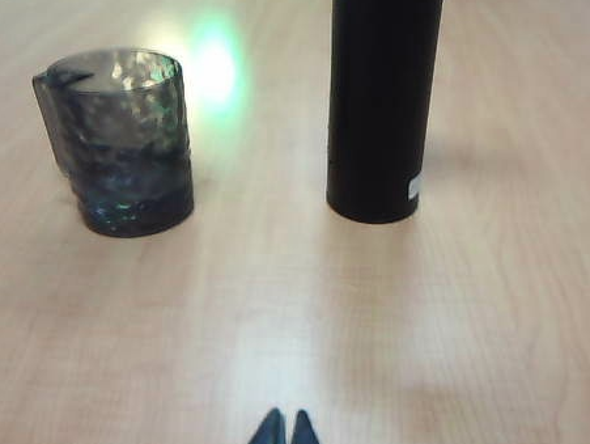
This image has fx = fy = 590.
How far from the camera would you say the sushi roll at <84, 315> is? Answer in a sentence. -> I don't see the sushi roll anywhere in the frame.
